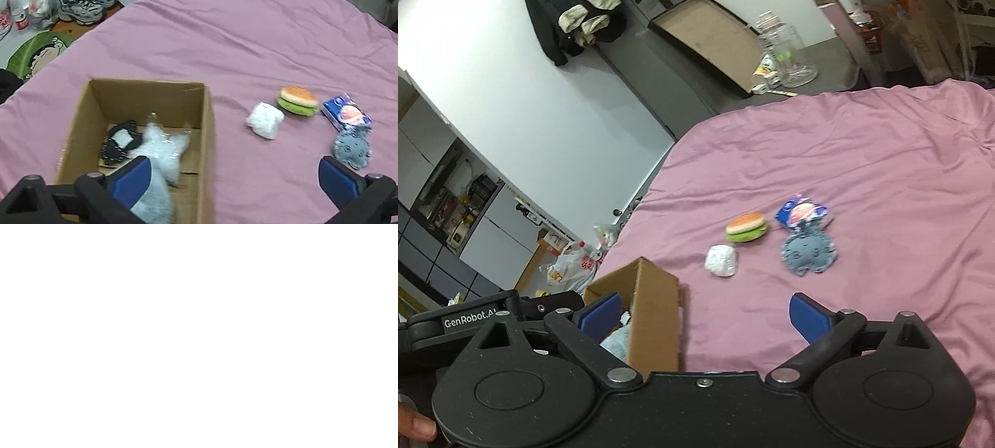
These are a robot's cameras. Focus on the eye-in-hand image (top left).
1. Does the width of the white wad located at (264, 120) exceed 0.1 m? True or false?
False.
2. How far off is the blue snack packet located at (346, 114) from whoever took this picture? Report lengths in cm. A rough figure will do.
In this image, the depth of the blue snack packet located at (346, 114) is roughly 41 cm.
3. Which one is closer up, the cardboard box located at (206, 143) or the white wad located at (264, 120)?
Looking at the cardboard box located at (206, 143) and the white wad located at (264, 120), what sits nearer the lens is the cardboard box.
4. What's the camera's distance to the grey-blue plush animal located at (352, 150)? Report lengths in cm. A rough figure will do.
The distance from the camera to the grey-blue plush animal located at (352, 150) is 37 cm.
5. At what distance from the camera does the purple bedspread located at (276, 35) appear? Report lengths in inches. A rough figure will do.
From the viewpoint of this photo, the purple bedspread located at (276, 35) is 21 in away.
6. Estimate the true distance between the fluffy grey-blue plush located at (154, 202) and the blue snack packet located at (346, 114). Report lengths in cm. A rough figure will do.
From the fluffy grey-blue plush located at (154, 202) to the blue snack packet located at (346, 114) it is 30 cm.
